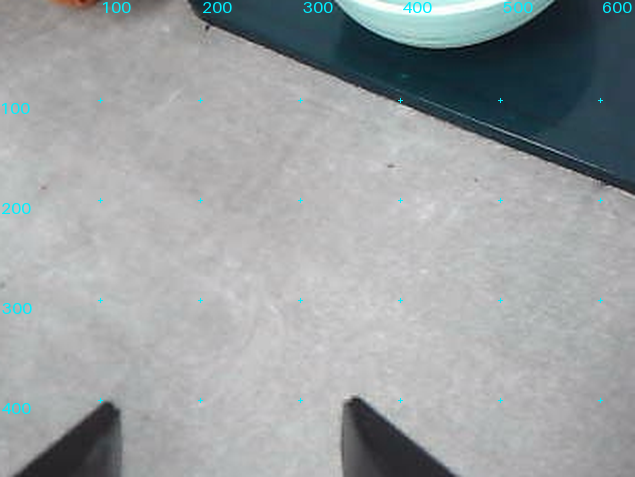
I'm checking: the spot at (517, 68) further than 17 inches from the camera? No.
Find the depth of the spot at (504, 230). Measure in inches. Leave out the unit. 12.8
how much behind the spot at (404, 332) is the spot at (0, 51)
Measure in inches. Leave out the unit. 3.7
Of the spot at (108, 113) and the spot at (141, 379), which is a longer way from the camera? spot at (108, 113)
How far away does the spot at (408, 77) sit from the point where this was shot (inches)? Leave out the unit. 14.0
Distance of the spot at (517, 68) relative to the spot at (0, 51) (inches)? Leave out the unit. 10.0
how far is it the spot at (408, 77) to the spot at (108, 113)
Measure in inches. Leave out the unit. 5.5
